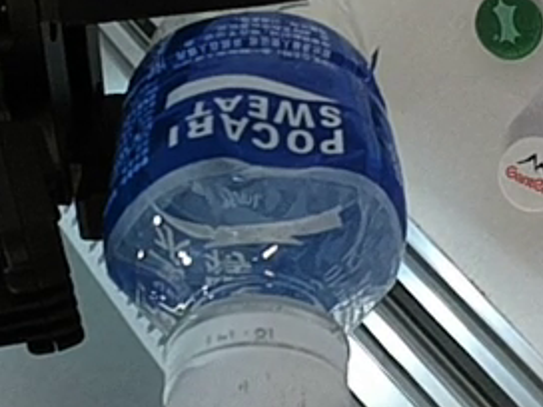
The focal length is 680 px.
**How far into the scene is the small green round cap at column 510, row 18, counting from the camera in centimetres?**
27.4 cm

**From the camera's viewpoint, is the blue label at column 256, row 86 closer in than the small white round cap at column 536, row 172?**
Yes

**Please determine how far apart the small green round cap at column 510, row 18 and the blue label at column 256, row 86 are. (in centimetres)**
18.5 cm

**Which one's nearer, the spot at pixel column 278, row 28 or the spot at pixel column 120, row 36?**
The spot at pixel column 278, row 28

**Distance of the spot at pixel column 354, row 340 from the lens in centimetres?**
33.7 cm

**The spot at pixel column 44, row 242 and the spot at pixel column 314, row 406: which one is nearer to the camera?**
The spot at pixel column 314, row 406

